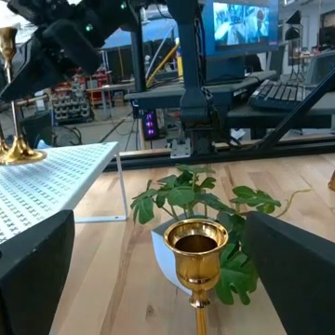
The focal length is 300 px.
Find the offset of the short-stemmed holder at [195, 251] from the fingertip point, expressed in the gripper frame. right: 0.9 inches, down: 1.6 inches, forward: 1.7 inches
